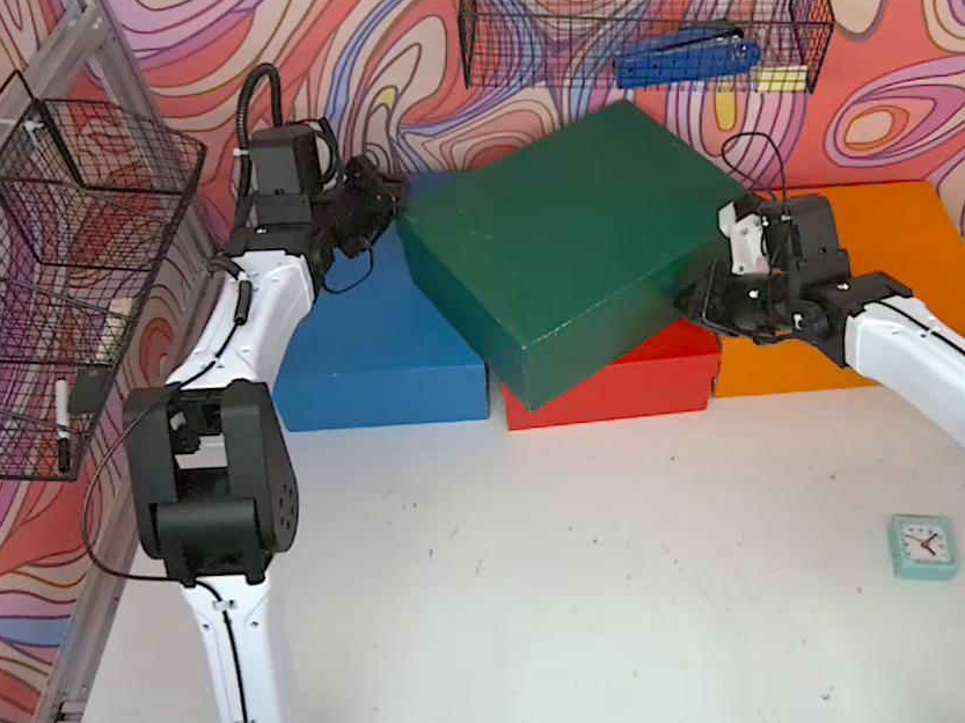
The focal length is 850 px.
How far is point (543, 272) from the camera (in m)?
0.880
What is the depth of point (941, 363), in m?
0.612
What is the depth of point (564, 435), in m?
1.053
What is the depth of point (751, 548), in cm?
93.9
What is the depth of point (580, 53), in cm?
105.3
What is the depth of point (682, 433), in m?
1.039
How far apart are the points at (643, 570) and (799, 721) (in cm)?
21.0
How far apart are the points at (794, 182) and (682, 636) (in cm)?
62.0
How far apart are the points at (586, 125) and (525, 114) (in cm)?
8.1
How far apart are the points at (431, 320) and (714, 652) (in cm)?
48.2
